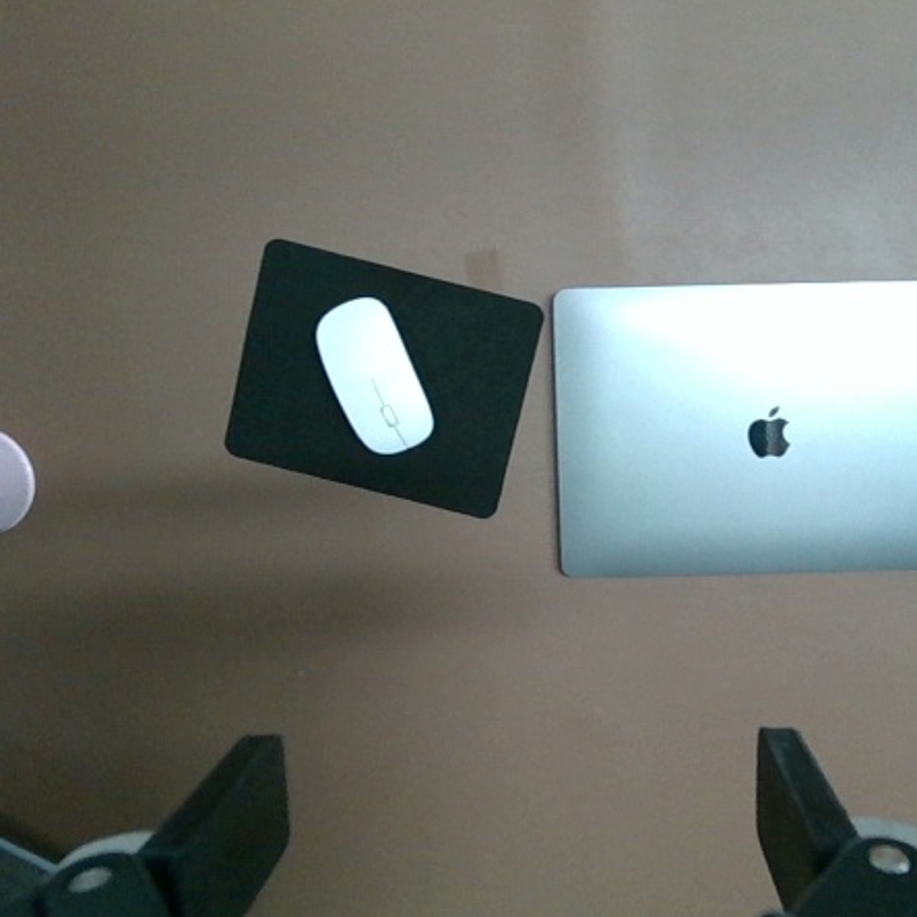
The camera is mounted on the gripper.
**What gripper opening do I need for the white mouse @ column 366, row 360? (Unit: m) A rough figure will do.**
0.06 m

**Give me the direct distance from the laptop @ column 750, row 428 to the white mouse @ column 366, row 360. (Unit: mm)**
278 mm

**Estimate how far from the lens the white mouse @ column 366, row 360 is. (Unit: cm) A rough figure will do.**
56 cm

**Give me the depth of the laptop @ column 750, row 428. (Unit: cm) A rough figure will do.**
58 cm

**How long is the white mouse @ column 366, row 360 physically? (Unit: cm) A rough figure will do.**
11 cm

